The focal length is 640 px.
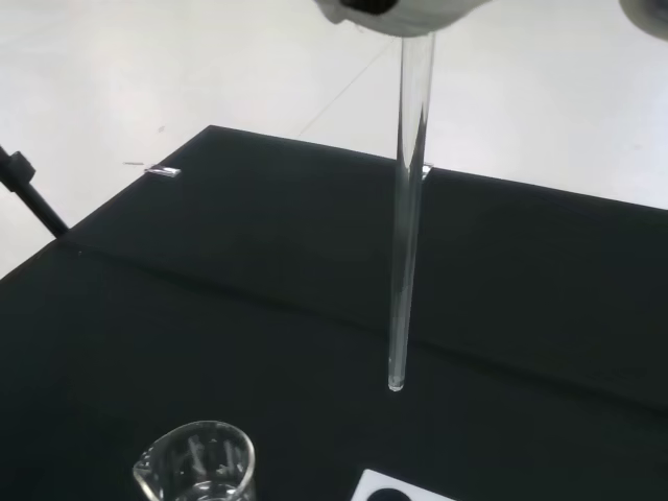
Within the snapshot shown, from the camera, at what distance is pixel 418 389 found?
0.567 meters

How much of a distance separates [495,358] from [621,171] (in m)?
1.900

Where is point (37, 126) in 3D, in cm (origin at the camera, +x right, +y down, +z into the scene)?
(-123.5, -51.5, 265.2)

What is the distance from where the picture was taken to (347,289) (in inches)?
26.73

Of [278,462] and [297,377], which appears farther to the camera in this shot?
[297,377]

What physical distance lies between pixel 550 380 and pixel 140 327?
0.392m

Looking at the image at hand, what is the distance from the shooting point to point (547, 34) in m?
3.335

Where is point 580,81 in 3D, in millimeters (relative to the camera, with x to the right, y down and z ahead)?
(1082, -754, 2856)

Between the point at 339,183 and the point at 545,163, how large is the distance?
5.338ft

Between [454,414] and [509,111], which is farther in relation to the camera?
[509,111]

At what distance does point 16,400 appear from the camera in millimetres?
560

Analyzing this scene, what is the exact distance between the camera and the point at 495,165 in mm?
2285

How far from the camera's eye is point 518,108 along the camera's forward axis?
265.5 centimetres

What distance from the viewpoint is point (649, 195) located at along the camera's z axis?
213.9cm

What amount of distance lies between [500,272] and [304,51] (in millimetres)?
2862

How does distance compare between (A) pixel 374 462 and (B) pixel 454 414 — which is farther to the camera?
(B) pixel 454 414

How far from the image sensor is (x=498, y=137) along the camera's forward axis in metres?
2.449

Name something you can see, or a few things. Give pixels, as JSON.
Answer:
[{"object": "rack", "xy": [401, 491]}, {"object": "rod", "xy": [407, 209]}]
